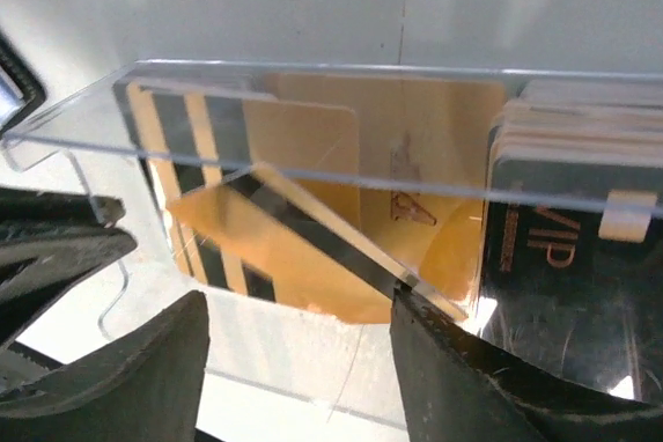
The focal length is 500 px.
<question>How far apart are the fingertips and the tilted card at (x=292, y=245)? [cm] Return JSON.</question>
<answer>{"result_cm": 2}</answer>
